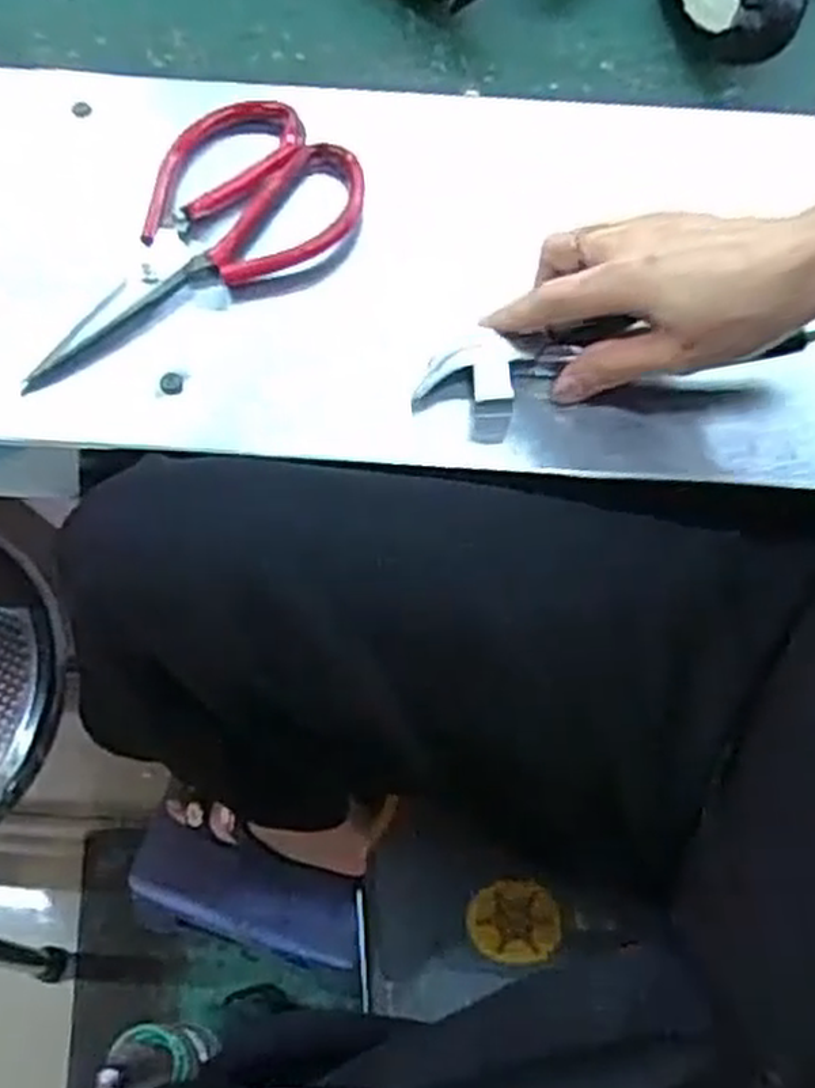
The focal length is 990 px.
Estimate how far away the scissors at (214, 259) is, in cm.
49.9
